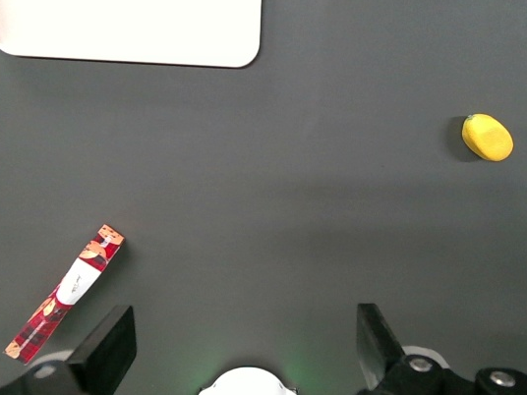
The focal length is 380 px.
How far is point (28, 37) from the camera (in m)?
0.541
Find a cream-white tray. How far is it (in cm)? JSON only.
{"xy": [121, 2], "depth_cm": 53.6}
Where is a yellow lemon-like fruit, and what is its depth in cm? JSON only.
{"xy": [488, 137], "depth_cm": 54.6}
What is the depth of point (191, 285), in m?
0.654
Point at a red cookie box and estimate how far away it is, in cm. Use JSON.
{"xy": [65, 293], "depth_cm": 57.5}
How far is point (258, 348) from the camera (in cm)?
68.8
